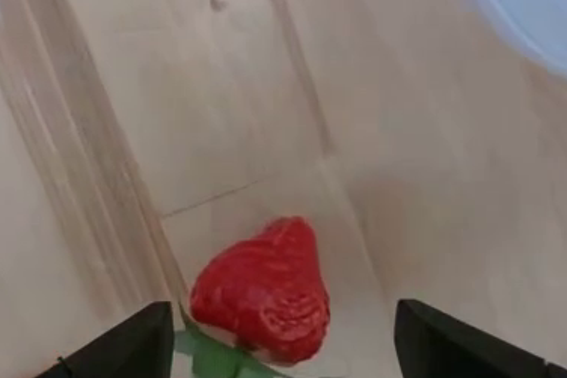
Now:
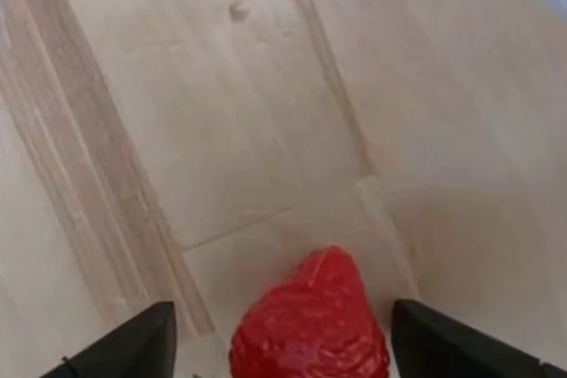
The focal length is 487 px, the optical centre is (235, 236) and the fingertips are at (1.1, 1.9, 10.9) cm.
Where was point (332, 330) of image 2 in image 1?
[289, 283]
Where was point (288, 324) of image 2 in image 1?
[251, 272]
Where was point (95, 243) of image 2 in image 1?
[77, 208]
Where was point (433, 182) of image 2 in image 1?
[384, 164]
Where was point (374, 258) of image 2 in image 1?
[332, 229]
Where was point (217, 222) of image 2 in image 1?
[192, 193]
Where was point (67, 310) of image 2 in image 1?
[47, 271]
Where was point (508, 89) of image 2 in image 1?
[447, 83]
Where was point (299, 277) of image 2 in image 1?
[264, 236]
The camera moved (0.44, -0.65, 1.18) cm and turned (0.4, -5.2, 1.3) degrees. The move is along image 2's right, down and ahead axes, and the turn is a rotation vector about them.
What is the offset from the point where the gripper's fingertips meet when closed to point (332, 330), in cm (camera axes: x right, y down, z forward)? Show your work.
In image 1: (289, 283)
Lens distortion: small
Corrected for the turn = (289, 283) rotated by (-0.4, 5.2, -1.3) degrees = (335, 285)
Parallax in y = 285 - 330 = -45 px
Pixels from centre = 285 - 236 = 49 px
Depth = (focal length × move down - pixels from centre × move ahead) / parallax = (487 × (-0.65) - 49 × 1.18) / (-45) = (-316.55 - 57.82) / (-45) = -374.37 / (-45) = 8.3 cm
Right of the camera = (x - centre x) × depth / focal length = (332 - 235) × 8.3 / 487 = 1.7 cm
Down from the camera = (y - centre y) × depth / focal length = (330 - 236) × 8.3 / 487 = 1.6 cm
From the fingertips = (right, down, depth) - fingertips = (1.7, 1.6, 8.3) - (1.1, 1.9, 10.9) = (0.6, -0.3, -2.6) cm
Would closing now pinch that exact spot? maybe
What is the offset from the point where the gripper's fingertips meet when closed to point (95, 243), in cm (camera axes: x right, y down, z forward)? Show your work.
In image 1: (77, 208)
Lens distortion: small
Corrected for the turn = (77, 208) rotated by (-0.4, 5.2, -1.3) degrees = (124, 215)
Parallax in x = 124 - 95 = 29 px
Pixels from centre = 124 - 235 = -111 px
Depth = (focal length × move right - pixels from centre × move ahead) / parallax = (487 × 0.44 - (-111) × 1.18) / 29 = (214.28 - (-130.98)) / 29 = 345.26 / 29 = 11.9 cm
Right of the camera = (x - centre x) × depth / focal length = (95 - 235) × 11.9 / 487 = -3.4 cm
Down from the camera = (y - centre y) × depth / focal length = (243 - 236) × 11.9 / 487 = 0.2 cm
From the fingertips = (right, down, depth) - fingertips = (-3.4, 0.2, 11.9) - (1.1, 1.9, 10.9) = (-4.5, -1.7, 1.0) cm
Would closing now pinch that exact spot? no
